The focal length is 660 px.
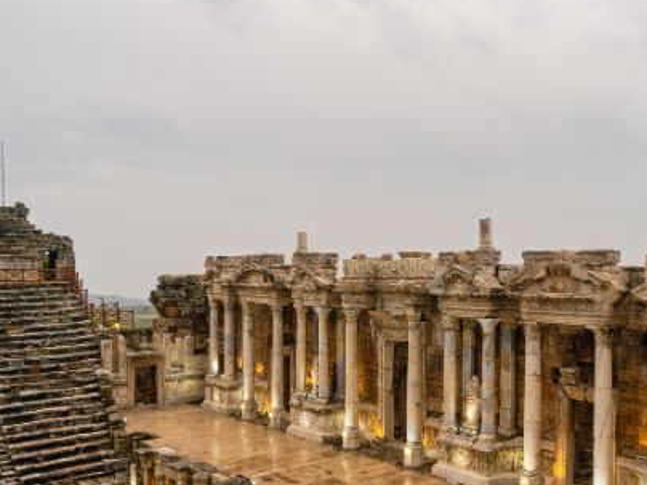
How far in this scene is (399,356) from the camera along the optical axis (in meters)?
21.8

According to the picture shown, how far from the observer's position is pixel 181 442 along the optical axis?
2194cm

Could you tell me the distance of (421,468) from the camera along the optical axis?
60.9 feet

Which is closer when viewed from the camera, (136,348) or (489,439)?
(489,439)

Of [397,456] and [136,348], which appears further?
[136,348]

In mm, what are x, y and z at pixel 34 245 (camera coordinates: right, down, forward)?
(-12307, 180, 30581)

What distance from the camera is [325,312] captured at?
888 inches

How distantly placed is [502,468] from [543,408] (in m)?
1.89

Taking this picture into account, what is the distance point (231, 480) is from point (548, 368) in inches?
333

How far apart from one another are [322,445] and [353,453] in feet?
4.66

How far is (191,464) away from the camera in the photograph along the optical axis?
17.6 metres

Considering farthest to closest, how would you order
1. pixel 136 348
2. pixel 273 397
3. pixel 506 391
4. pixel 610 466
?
pixel 136 348, pixel 273 397, pixel 506 391, pixel 610 466

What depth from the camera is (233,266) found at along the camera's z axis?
27112 mm

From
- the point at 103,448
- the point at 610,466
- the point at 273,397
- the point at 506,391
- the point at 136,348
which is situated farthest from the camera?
the point at 136,348

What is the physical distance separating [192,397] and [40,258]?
864cm

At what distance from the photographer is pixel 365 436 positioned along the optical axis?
21.6 metres

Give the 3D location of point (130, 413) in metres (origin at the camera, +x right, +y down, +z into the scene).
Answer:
(-7.36, 6.70, 26.92)

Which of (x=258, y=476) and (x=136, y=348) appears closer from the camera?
(x=258, y=476)

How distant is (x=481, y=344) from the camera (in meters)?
18.3

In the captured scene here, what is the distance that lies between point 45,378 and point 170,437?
4.32 meters

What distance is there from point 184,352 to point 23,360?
9.00 meters

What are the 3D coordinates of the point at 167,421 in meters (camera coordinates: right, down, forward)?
(-5.62, 6.64, 25.31)

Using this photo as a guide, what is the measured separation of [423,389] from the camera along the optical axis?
19.8m
